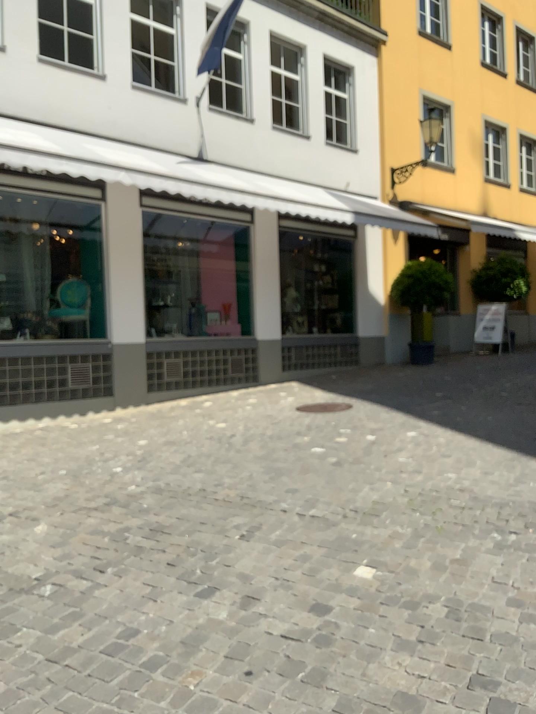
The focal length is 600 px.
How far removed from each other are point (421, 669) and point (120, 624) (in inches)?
48.7

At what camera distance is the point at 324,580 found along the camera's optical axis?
2904mm

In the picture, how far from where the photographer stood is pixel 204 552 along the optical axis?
3252 mm

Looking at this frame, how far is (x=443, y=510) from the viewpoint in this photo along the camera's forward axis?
3.84m

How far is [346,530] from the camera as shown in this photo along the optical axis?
3.53 metres

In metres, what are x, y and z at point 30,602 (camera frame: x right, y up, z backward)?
(-1.09, -1.14, -2.74)

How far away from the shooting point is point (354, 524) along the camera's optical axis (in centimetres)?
362

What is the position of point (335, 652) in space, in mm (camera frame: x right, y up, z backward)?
(254, -1150, -2312)

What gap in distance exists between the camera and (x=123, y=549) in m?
3.31

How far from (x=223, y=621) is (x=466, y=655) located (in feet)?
3.21

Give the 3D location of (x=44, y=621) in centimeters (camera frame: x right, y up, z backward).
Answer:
(-96, -115, -257)

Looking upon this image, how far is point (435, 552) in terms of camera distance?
3.19 metres

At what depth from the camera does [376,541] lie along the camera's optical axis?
336 cm

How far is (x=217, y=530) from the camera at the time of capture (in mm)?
3566
